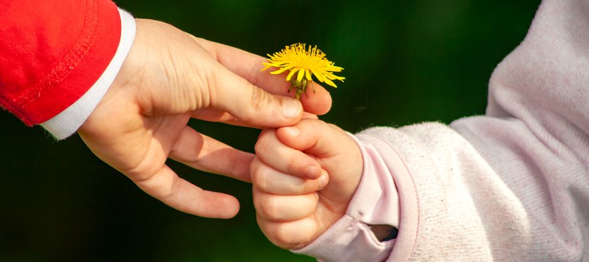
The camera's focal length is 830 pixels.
At full length, the white ribbed cuff at <97, 90> measures close to 6.5 centimeters.
